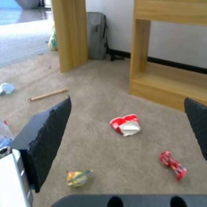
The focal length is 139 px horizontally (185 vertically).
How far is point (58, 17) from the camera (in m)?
1.130
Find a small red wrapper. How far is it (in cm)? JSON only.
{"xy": [173, 165], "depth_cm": 55.1}
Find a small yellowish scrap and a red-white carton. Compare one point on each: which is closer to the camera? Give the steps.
Small yellowish scrap: pixel (78, 176), depth ≈ 50.1 cm
Red-white carton: pixel (125, 125), depth ≈ 70.4 cm
Compare the depths: 50.1 < 70.4
Closer: small yellowish scrap
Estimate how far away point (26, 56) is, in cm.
161.5
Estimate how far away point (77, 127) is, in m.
0.754
